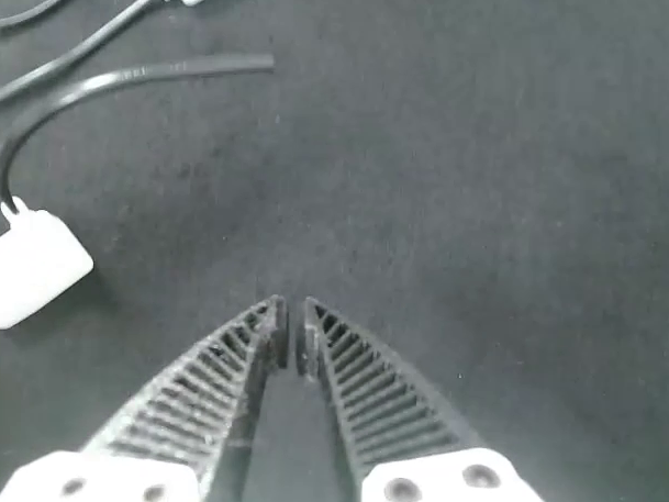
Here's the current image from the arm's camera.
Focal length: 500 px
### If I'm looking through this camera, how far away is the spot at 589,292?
Around 0.242 meters.

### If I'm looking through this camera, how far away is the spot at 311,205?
Around 0.241 meters.

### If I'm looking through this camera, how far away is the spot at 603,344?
Around 0.238 meters.

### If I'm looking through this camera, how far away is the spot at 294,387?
Around 0.226 meters.

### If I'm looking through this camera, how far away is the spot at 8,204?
Around 0.229 meters.

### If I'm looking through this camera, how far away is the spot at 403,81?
Around 0.256 meters.

